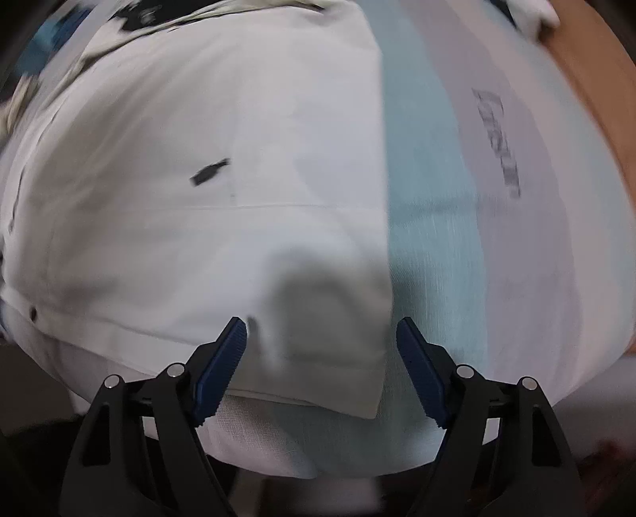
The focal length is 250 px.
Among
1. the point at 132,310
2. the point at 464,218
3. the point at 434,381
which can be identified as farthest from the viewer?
the point at 464,218

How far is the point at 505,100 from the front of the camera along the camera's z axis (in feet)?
0.52

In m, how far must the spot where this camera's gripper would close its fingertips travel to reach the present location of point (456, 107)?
0.18

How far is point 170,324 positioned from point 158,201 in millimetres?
66

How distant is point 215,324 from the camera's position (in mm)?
103

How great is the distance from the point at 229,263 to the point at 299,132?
0.255 feet

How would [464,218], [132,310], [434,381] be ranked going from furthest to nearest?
[464,218] → [132,310] → [434,381]

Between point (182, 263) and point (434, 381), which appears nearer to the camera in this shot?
point (434, 381)

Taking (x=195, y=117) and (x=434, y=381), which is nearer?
(x=434, y=381)

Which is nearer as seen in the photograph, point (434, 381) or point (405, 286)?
point (434, 381)

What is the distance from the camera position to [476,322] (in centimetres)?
11.7

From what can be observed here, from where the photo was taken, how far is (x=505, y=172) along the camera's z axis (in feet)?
0.44

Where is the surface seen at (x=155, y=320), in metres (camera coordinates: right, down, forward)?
(-0.085, 0.031, 0.100)

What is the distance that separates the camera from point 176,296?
10.3 cm

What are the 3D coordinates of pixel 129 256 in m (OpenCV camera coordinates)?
(-0.106, -0.001, 0.103)

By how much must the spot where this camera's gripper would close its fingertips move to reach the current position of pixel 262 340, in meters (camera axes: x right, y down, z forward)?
(-0.030, 0.001, -0.023)

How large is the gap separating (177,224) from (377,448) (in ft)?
0.53

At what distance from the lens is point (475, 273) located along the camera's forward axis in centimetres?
12.0

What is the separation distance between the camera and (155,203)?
11.0cm

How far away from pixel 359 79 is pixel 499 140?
119 mm

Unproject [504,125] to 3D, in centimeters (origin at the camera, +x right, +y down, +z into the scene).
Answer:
(15.6, -11.6, 14.6)

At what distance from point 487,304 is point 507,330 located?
27 millimetres

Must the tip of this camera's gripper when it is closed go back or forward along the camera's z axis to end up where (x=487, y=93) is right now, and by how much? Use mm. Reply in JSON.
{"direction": "forward", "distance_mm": 27}

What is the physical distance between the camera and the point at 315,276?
0.11 m

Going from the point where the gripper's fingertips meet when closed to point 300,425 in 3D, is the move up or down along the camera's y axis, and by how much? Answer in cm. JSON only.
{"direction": "down", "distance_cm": 4.7}

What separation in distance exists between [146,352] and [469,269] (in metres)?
0.18

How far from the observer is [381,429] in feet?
0.35
